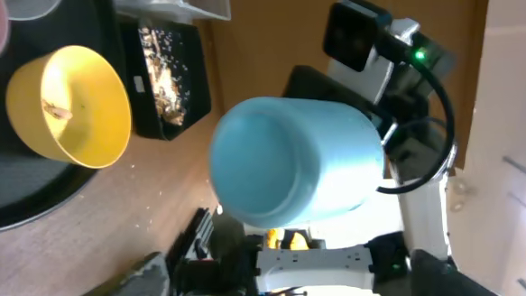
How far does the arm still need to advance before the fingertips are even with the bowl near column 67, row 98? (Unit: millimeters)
243 mm
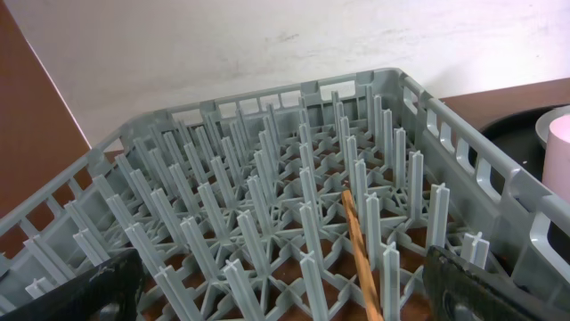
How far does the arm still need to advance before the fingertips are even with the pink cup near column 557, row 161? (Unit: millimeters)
163 mm
